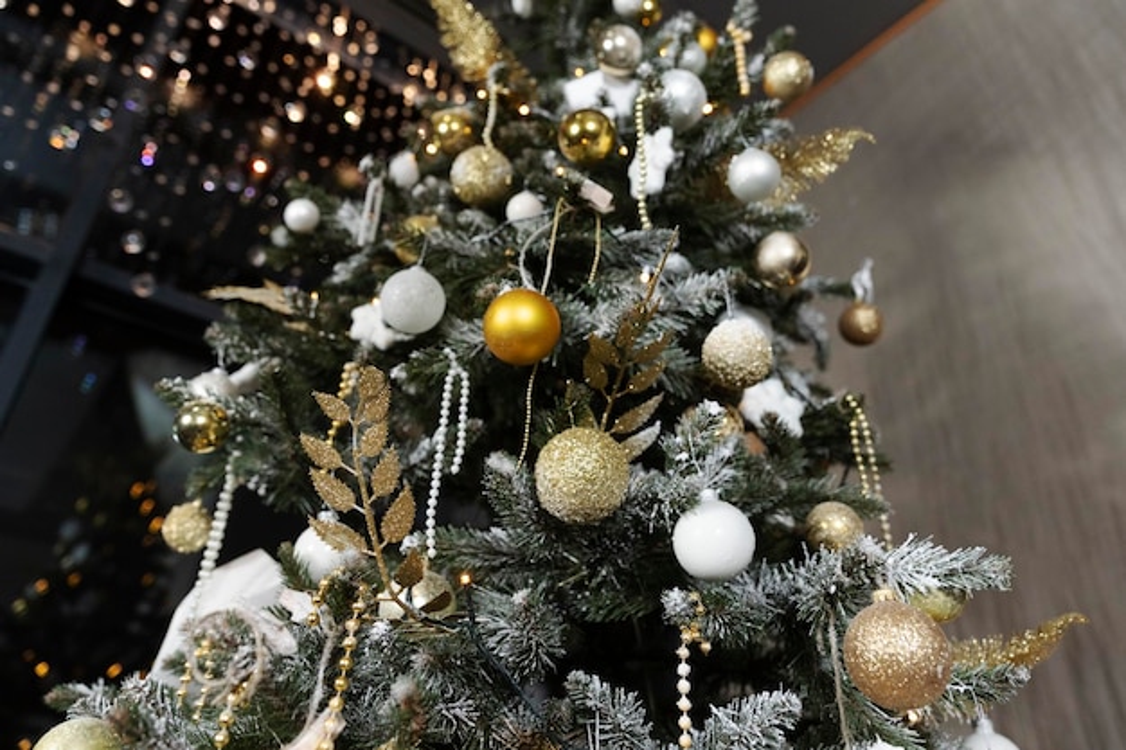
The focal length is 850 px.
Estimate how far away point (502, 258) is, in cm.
93.8
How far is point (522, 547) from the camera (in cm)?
74.0
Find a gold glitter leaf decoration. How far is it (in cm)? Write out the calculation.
Position in the image: (1017, 644)
Opposite edges: (956, 660), (1085, 623)
Size in pixels = sqrt((1085 - 956)**2 + (660 - 623)**2) = 134 px
Actual size ~ 11.9 cm
Depth = focal length * actual size / size in pixels = 850 * 11.9 / 134 = 75.5 cm
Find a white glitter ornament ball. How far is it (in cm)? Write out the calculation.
Position in the image: (713, 540)
Opposite edges: (700, 499), (727, 580)
Size in pixels = sqrt((727 - 700)**2 + (580 - 499)**2) = 85 px
Actual size ~ 6.8 cm
Depth = focal length * actual size / size in pixels = 850 * 6.8 / 85 = 68.0 cm
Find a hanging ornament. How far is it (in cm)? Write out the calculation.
Position in the image: (896, 653)
Opposite edges: (864, 608), (930, 702)
Size in pixels = sqrt((930 - 864)**2 + (702 - 608)**2) = 115 px
Actual size ~ 7.7 cm
Depth = focal length * actual size / size in pixels = 850 * 7.7 / 115 = 56.9 cm
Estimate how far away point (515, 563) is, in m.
0.76
